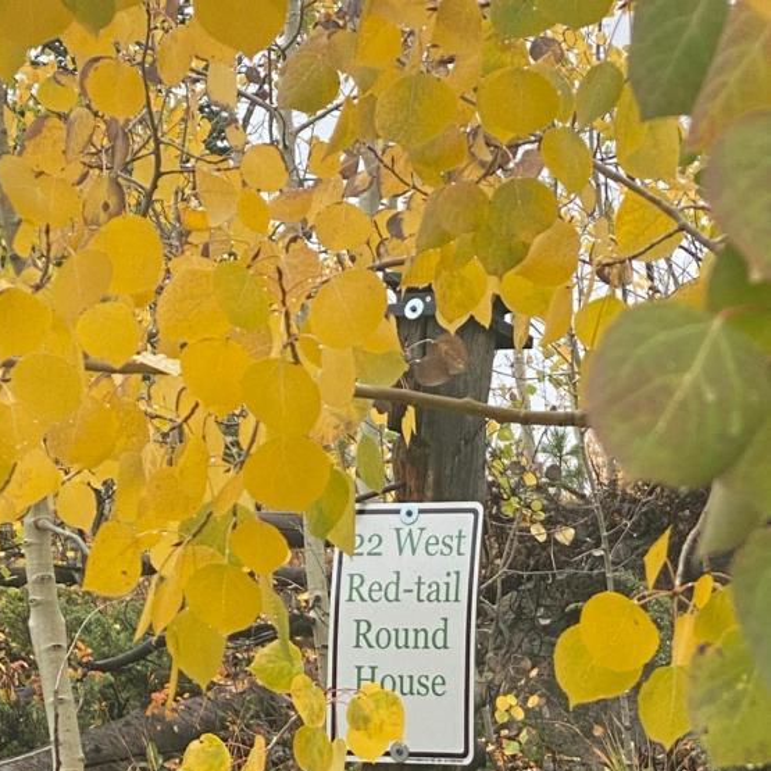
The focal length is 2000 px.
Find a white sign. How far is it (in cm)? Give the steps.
Pixel: (409, 623)
Opposite edges: (409, 503), (414, 761)
Span in pixels = sqrt((414 - 409)^2 + (761 - 503)^2) = 258 px
True span: about 42.7 cm
Depth = focal length * true span / span in pixels = 2000 * 42.7 / 258 = 331.0 cm
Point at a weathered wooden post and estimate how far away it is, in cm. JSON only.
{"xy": [429, 473], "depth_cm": 338.4}
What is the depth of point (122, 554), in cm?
183.3
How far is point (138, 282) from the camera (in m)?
1.746
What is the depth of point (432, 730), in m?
3.273
